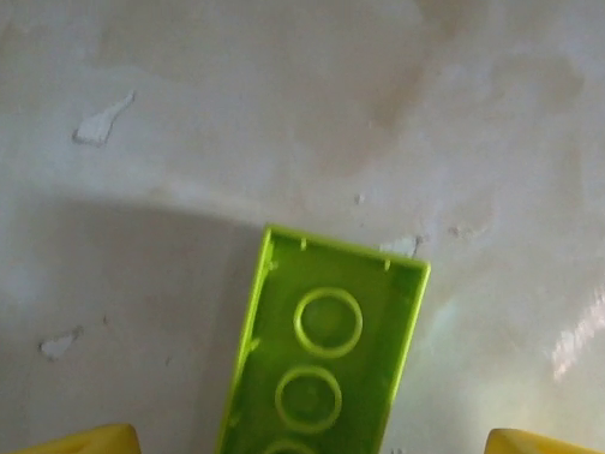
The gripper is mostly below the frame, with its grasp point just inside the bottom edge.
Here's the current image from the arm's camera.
Please find the distance between the lime brick near (316, 401) and the gripper's fingertips.
=> Approx. 1.0 cm
